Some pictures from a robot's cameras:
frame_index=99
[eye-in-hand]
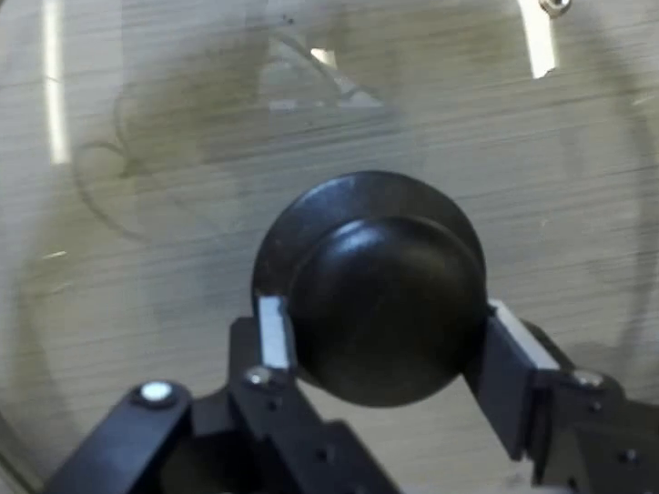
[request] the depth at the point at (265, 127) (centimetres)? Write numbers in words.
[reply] twenty-one centimetres
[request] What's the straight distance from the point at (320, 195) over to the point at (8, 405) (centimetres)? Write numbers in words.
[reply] fourteen centimetres
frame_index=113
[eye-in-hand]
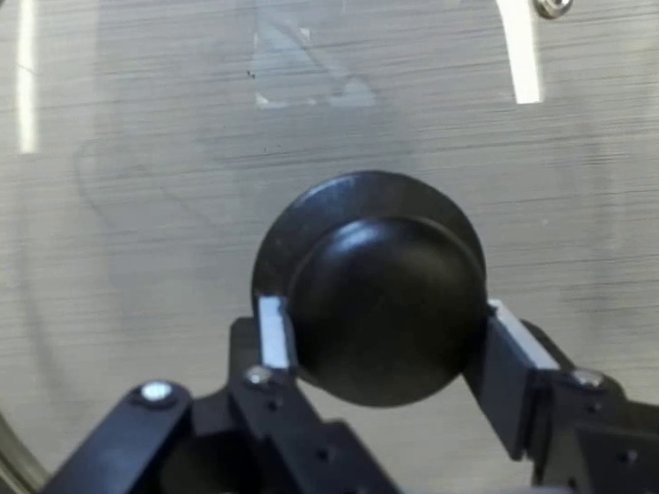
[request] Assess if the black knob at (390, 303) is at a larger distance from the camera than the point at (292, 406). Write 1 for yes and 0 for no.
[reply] 1
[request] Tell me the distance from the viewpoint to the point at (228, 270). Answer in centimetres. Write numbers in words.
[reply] thirty centimetres
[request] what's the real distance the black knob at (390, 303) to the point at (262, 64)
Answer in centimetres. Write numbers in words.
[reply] sixteen centimetres
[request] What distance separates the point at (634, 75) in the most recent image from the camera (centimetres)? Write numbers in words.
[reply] twenty-nine centimetres
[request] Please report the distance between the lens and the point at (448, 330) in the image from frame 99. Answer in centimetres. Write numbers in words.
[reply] sixteen centimetres
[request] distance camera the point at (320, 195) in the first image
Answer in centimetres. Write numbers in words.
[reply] seventeen centimetres
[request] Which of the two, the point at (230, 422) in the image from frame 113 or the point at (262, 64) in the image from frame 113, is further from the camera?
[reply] the point at (262, 64) in the image from frame 113
